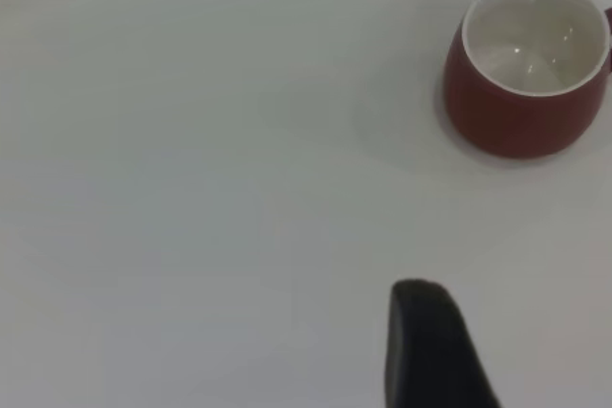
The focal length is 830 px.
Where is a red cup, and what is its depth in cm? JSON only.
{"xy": [532, 58], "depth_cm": 54.2}
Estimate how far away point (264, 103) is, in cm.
57.5
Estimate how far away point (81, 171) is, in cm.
57.7
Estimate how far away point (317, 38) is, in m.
0.588
